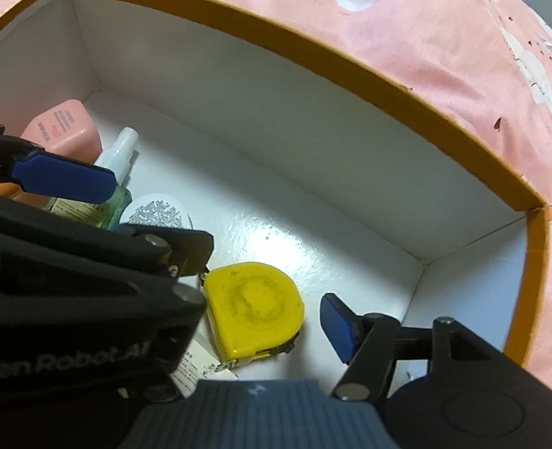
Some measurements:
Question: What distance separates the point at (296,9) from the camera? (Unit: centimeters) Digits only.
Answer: 31.3

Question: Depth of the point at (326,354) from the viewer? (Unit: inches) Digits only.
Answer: 7.4

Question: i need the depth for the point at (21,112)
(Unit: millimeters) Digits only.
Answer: 161

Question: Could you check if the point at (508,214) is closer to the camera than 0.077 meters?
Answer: No.

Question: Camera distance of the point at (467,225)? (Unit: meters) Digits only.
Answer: 0.158

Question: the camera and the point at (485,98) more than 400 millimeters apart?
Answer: No.

